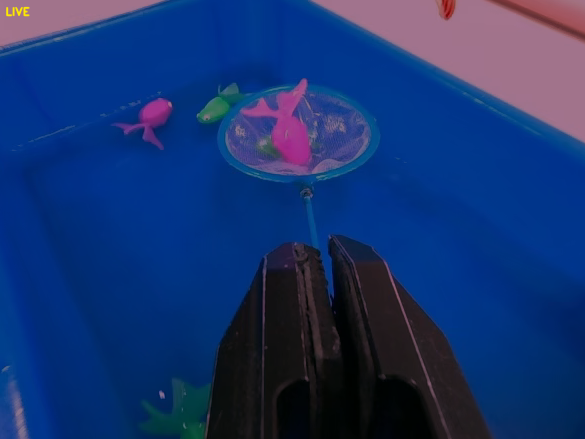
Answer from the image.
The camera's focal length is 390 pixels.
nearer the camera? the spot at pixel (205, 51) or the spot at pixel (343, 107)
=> The spot at pixel (343, 107).
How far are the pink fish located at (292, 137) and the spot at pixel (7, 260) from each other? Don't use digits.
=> Twelve centimetres.
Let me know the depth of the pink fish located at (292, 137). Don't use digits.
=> Nineteen centimetres.
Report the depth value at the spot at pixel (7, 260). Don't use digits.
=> Thirteen centimetres.
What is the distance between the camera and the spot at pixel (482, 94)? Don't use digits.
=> Sixteen centimetres.
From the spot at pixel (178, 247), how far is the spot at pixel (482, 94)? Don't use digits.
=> Fifteen centimetres.
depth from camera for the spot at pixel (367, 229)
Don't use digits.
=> Nineteen centimetres.
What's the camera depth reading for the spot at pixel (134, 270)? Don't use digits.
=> Eighteen centimetres.
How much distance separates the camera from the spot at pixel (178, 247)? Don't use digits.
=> Nineteen centimetres.
